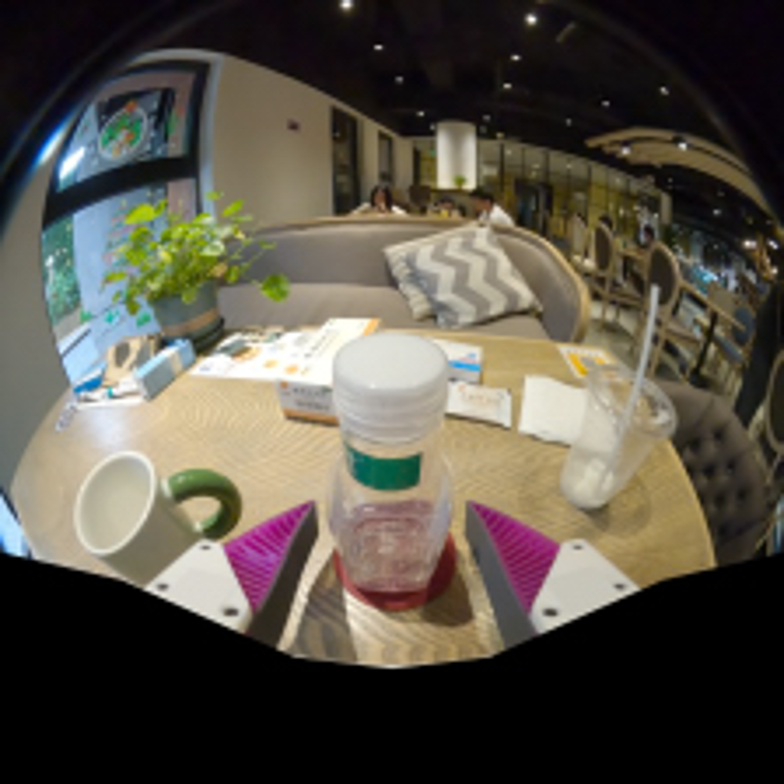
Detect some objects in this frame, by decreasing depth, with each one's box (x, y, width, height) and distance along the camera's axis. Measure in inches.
gray sofa: [217, 217, 371, 126]; 53.2 in
gray zigzag pillow: [406, 228, 136, 101]; 40.5 in
small cardboard box: [430, 340, 53, 45]; 15.0 in
blue white tissue box: [133, 340, 63, 59]; 14.4 in
white paper packet: [448, 382, 63, 45]; 13.6 in
green potted plant: [102, 200, 185, 150]; 13.6 in
white napkin: [518, 374, 70, 70]; 12.9 in
small cardboard box: [276, 318, 106, 106]; 11.8 in
clear plastic cup: [560, 364, 116, 147]; 7.6 in
red coaster: [332, 532, 123, 80]; 7.5 in
clear plastic bottle: [329, 332, 123, 260]; 4.7 in

